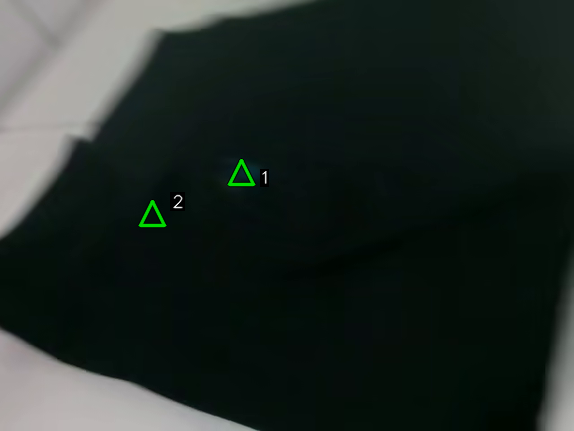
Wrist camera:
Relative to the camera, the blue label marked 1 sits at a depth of 19 in.
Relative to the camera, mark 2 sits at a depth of 20 in.
